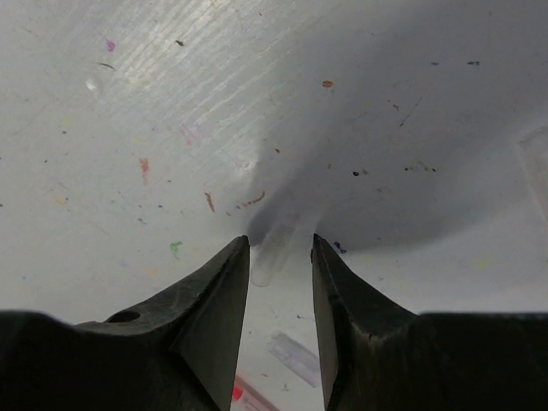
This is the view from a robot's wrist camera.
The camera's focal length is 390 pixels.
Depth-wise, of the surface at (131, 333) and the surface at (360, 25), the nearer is the surface at (131, 333).
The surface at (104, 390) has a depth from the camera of 4.9 cm.
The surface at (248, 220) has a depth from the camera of 14.9 cm.
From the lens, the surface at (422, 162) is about 12.1 cm away.
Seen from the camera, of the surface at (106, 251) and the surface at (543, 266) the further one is the surface at (106, 251).
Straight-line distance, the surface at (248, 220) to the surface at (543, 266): 11.0 cm.
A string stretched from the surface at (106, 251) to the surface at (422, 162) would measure 13.8 cm.
